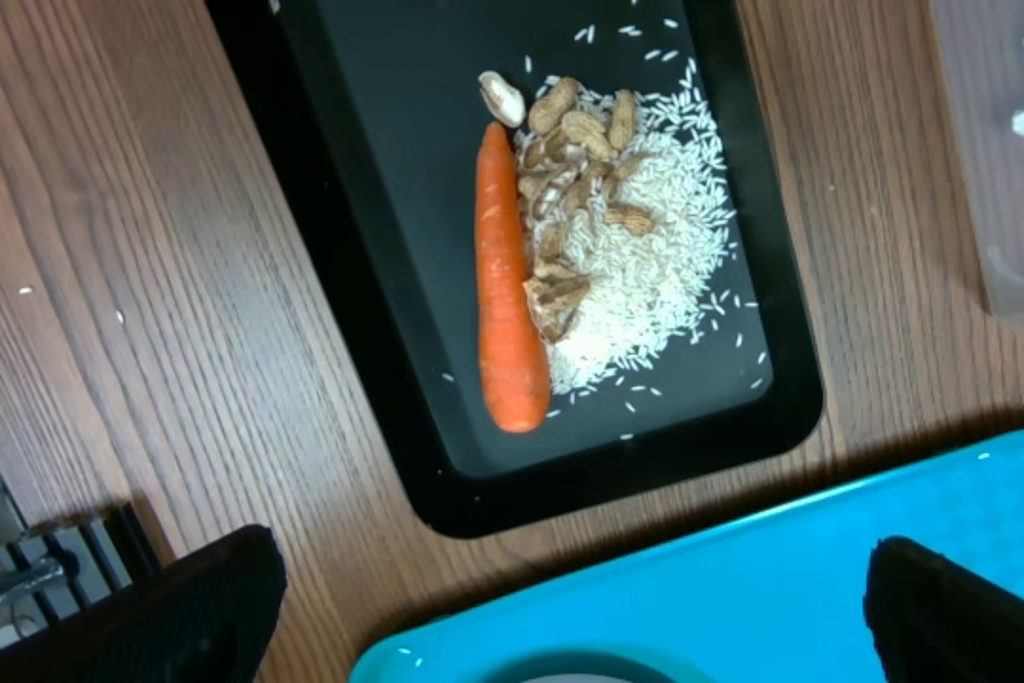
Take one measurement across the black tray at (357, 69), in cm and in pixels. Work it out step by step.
Real size ≈ 19.2 cm
Opposite edges: (319, 275), (767, 154)
Size in pixels = √((767 − 319)² + (275 − 154)²) = 464 px
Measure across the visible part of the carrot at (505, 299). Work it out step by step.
Real size ≈ 13.0 cm
Opposite edges: (485, 134), (522, 432)
Size in pixels = √((522 − 485)² + (432 − 134)²) = 300 px
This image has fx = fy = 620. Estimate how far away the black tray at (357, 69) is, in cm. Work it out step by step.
Distance from the camera = focal length × real size / size in pixels = 620 × 19.2 / 464 = 25.7 cm
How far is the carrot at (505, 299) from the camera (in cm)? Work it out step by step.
Distance from the camera = focal length × real size / size in pixels = 620 × 13.0 / 300 = 26.9 cm
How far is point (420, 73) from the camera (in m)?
0.267
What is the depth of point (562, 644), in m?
0.336
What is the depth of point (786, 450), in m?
0.269
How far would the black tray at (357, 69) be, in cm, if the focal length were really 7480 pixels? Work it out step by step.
Distance from the camera = focal length × real size / size in pixels = 7480 × 19.2 / 464 = 309.5 cm
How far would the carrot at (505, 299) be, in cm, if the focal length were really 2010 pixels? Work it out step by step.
Distance from the camera = focal length × real size / size in pixels = 2010 × 13.0 / 300 = 87.1 cm
